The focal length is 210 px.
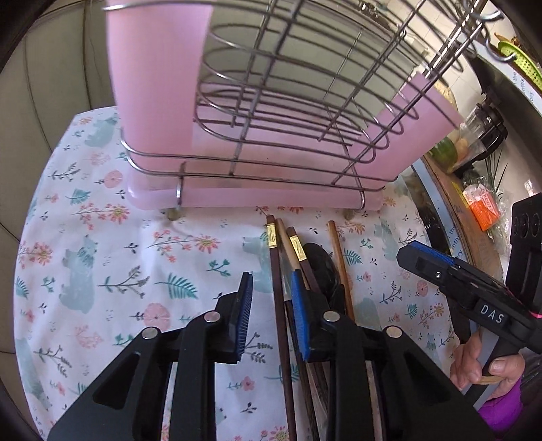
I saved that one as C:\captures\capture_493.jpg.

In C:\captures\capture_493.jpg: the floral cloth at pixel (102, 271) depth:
4.7 inches
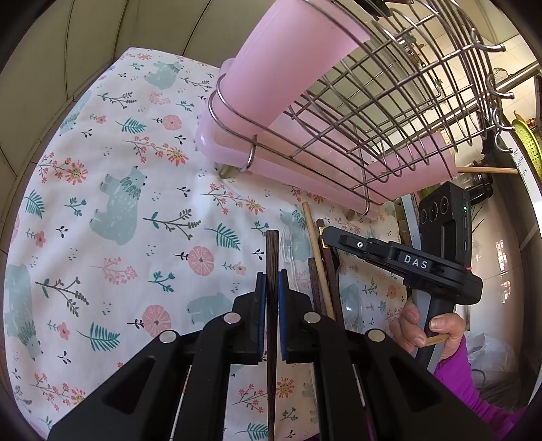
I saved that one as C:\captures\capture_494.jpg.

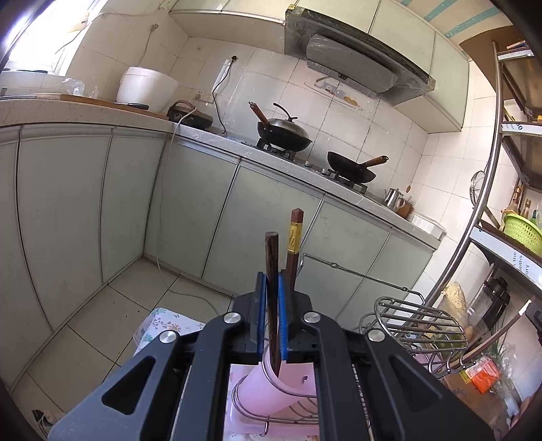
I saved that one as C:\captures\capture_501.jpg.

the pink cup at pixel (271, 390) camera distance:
5.3 inches
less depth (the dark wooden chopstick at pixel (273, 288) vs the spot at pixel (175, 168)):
the dark wooden chopstick at pixel (273, 288)
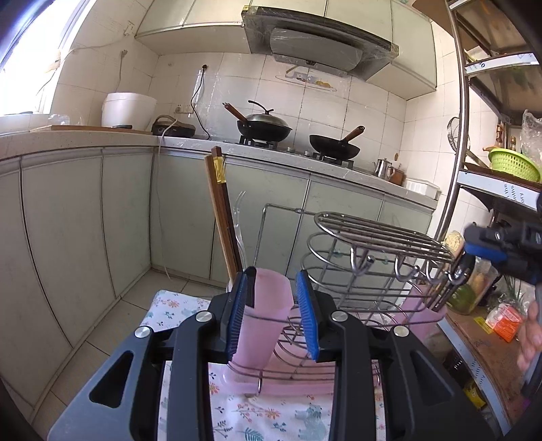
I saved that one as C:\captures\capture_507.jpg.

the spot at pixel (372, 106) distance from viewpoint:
49.9 inches
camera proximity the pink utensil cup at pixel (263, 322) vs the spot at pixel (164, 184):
the pink utensil cup at pixel (263, 322)
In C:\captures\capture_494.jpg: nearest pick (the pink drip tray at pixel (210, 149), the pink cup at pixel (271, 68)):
the pink cup
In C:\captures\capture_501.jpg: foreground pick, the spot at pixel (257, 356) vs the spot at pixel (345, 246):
the spot at pixel (257, 356)
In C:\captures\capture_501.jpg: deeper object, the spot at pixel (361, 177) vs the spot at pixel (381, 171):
the spot at pixel (381, 171)
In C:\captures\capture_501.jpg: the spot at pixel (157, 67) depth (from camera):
39.3 inches
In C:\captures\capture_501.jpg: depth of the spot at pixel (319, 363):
2.2 inches
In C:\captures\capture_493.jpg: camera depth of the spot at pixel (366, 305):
7.0 inches
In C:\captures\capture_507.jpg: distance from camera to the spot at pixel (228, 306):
3.5 inches
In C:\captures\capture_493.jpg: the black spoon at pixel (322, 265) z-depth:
6.8 inches
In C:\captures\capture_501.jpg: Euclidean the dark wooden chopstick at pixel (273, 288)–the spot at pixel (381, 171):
60.8 inches
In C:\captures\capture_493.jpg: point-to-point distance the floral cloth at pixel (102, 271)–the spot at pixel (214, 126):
6.4 inches
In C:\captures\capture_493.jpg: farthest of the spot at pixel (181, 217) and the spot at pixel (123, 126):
the spot at pixel (181, 217)
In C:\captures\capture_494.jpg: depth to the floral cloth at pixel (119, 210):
4.9 inches
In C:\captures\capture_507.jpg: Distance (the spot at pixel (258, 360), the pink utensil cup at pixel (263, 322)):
2.9 inches
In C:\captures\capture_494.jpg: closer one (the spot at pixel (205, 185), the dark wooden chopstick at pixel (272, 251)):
the dark wooden chopstick at pixel (272, 251)
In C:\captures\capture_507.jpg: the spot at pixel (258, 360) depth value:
7.6 inches
